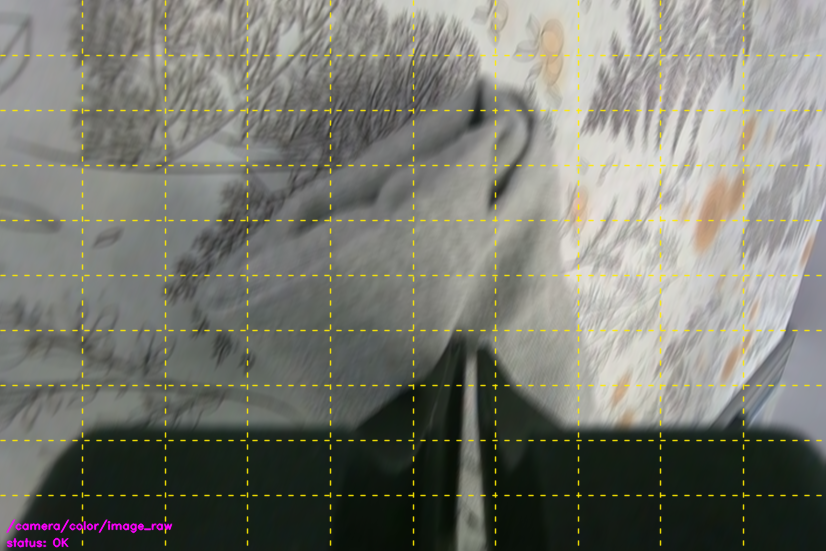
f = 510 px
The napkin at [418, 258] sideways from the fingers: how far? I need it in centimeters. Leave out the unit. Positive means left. 0.9
